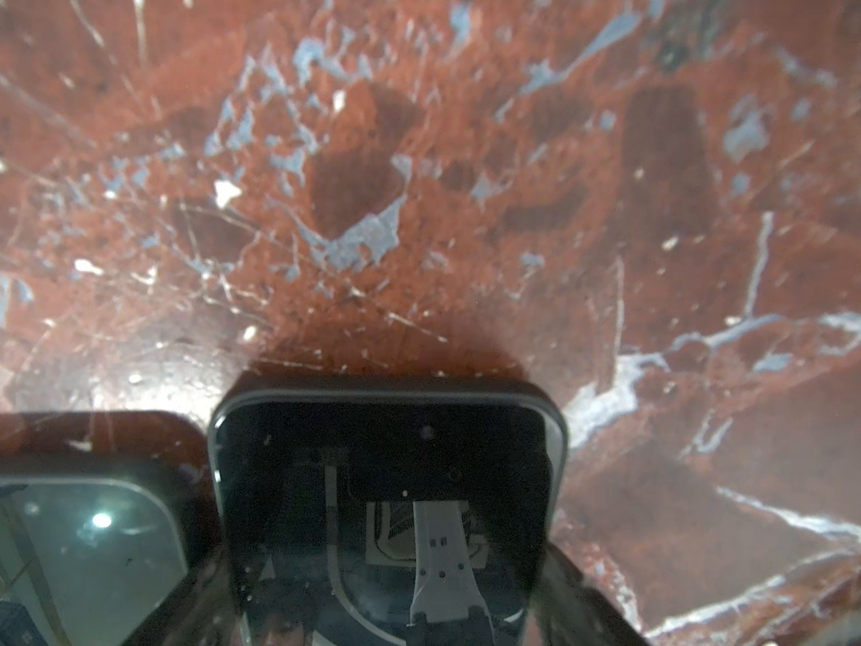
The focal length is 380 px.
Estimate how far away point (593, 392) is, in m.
0.09
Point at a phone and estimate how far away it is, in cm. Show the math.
Location: (387, 485)
Opposite edges: (222, 526), (547, 526)
Apparent size = 547 − 222 = 325 px
Real size ≈ 7.3 cm
Depth = focal length × real size ÷ apparent size = 380 × 7.3 ÷ 325 = 8.5 cm
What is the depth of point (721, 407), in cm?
8.9
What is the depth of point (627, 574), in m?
0.11
